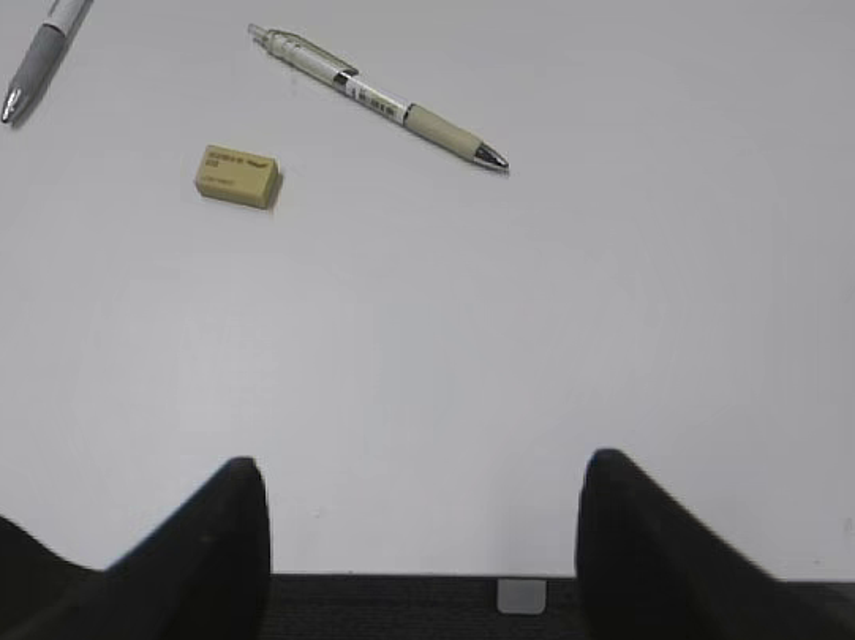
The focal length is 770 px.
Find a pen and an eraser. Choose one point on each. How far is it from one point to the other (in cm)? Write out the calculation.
Pen: pixel (286, 46), depth ≈ 37.9 cm
Eraser: pixel (231, 174), depth ≈ 34.9 cm
Gap across the image ≈ 7.1 cm
Depth gap = 37.9 - 34.9 = 3.0 cm
Straight-line distance = √(gap across the image² + depth gap²) = √(7.1² + 3.0²) = 7.7 cm
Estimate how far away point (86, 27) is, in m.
0.387
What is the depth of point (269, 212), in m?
0.356
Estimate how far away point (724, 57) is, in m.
0.397
